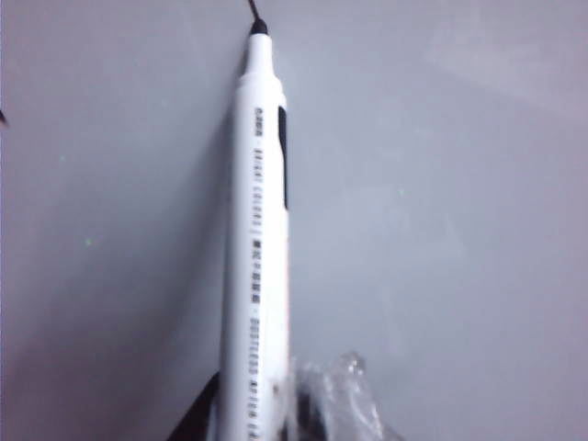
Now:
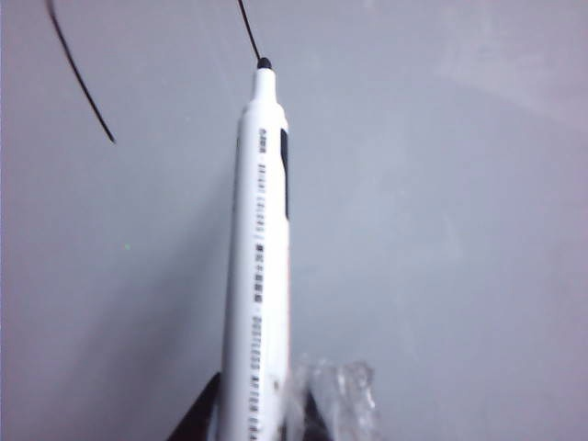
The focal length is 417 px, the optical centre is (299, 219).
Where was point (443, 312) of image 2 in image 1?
[490, 374]
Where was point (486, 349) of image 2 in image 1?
[543, 419]
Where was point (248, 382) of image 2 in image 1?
moved
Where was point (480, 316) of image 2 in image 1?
[539, 378]
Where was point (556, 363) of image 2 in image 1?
out of view
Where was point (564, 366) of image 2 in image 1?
out of view
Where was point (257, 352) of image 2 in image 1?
moved
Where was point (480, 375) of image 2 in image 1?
out of view
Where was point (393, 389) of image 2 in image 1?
out of view
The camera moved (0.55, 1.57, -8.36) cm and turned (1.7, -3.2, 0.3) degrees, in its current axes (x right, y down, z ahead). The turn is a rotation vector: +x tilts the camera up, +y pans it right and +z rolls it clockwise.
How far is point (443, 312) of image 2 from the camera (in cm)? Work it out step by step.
Same point in image 1: (490, 374)
Lens distortion: small
Without the rotation = (490, 374) rotated by (-1.7, 3.2, -0.3) degrees = (522, 392)
Shift in y = 392 - 312 = 80 px
Pixels from centre = 392 - 219 = 173 px
Depth = (focal length * move down - pixels from centre * move ahead) / shift = (417 * 1.57 - 173 * (-8.36)) / 80 = (654.69 - (-1446.28)) / 80 = 2100.97 / 80 = 26.3 cm
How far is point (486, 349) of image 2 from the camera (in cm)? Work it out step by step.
Same point in image 1: (543, 419)
Lens distortion: small
Without the rotation = (543, 419) rotated by (-1.7, 3.2, -0.3) degrees = (581, 441)
Shift in x = 581 - 486 = 95 px
Pixels from centre = 581 - 299 = 282 px
Depth = (focal length * move right - pixels from centre * move ahead) / shift = (417 * 0.55 - 282 * (-8.36)) / 95 = (229.35 - (-2357.52)) / 95 = 2586.87 / 95 = 27.2 cm
